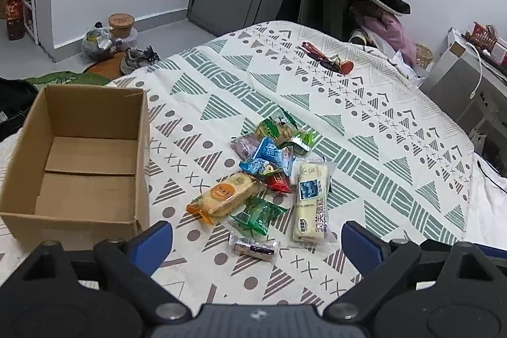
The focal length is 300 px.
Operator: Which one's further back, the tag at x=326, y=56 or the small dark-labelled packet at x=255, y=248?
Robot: The tag, I'd say.
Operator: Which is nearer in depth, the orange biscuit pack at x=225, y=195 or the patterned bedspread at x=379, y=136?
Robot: The orange biscuit pack is nearer the lens.
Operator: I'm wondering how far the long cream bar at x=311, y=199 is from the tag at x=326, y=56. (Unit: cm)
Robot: About 50.1 centimetres.
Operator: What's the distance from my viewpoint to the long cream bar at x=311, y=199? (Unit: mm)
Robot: 377 millimetres, roughly.
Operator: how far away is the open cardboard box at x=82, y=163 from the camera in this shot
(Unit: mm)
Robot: The depth is 358 millimetres.
